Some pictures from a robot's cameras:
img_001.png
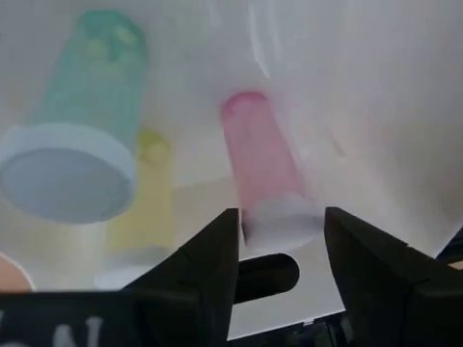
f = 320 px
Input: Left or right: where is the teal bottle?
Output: left
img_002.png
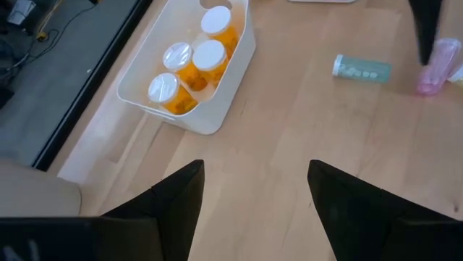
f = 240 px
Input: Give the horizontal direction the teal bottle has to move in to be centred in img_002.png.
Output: left
